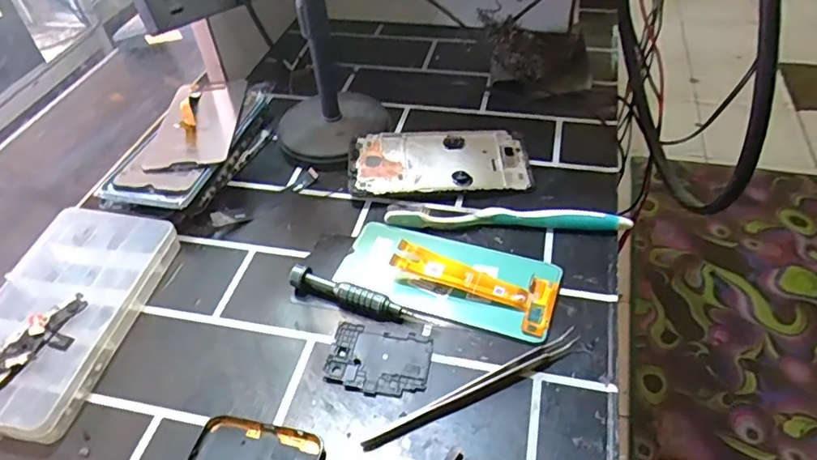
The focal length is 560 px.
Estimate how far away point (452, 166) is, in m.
0.485
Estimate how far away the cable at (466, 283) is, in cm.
39.8
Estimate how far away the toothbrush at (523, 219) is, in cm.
43.8
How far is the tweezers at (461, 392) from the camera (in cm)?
34.4
